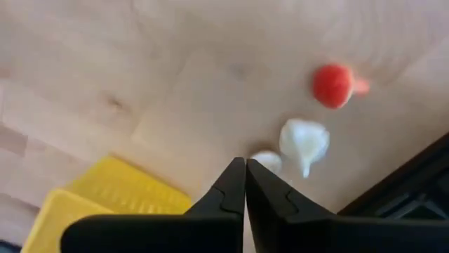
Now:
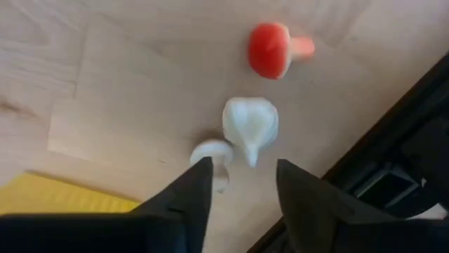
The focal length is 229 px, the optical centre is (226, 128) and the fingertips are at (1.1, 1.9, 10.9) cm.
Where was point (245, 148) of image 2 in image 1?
[300, 162]
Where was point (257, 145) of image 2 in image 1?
[310, 160]
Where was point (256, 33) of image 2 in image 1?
[324, 71]
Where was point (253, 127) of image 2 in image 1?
[309, 146]
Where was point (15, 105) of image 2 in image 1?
[120, 101]
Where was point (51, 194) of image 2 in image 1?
[127, 177]
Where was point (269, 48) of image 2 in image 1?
[334, 85]
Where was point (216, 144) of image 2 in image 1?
[271, 154]
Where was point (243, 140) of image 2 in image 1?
[299, 156]
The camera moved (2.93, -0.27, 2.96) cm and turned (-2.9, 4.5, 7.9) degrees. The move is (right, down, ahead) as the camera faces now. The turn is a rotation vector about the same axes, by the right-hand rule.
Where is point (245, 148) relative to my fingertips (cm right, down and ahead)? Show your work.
Same point in image 1: (300, 162)
Lens distortion: small
With the camera's turn undone = (300, 162) rotated by (2.9, -4.5, -7.9) degrees = (283, 141)
Parallax in x = 283 − 245 = 38 px
Pixels from centre = 283 − 226 = 57 px
Depth = (focal length × move right − pixels from centre × move ahead) / parallax = (229 × 2.93 − 57 × 2.96) / 38 = (670.97 − 168.72) / 38 = 502.25 / 38 = 13.2 cm
Right of the camera = (x − centre x) × depth / focal length = (245 − 226) × 13.2 / 229 = 1.1 cm
Down from the camera = (y − centre y) × depth / focal length = (148 − 128) × 13.2 / 229 = 1.2 cm
From the fingertips = (right, down, depth) − fingertips = (1.1, 1.2, 13.2) − (1.1, 1.9, 10.9) = (0.0, -0.7, 2.3) cm
Would closing now pinch that exact spot? no
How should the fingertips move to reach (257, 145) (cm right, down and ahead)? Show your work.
Same point in image 1: (310, 160)
Lens distortion: small
With the camera's turn undone = (310, 160) rotated by (2.9, -4.5, -7.9) degrees = (293, 137)
Parallax in x = 293 − 257 = 36 px
Pixels from centre = 293 − 226 = 67 px
Depth = (focal length × move right − pixels from centre × move ahead) / parallax = (229 × 2.93 − 67 × 2.96) / 36 = (670.97 − 198.32) / 36 = 472.65 / 36 = 13.1 cm
Right of the camera = (x − centre x) × depth / focal length = (257 − 226) × 13.1 / 229 = 1.8 cm
Down from the camera = (y − centre y) × depth / focal length = (145 − 128) × 13.1 / 229 = 1.0 cm
From the fingertips = (right, down, depth) − fingertips = (1.8, 1.0, 13.1) − (1.1, 1.9, 10.9) = (0.7, -0.9, 2.2) cm
Would closing now pinch that exact spot? no
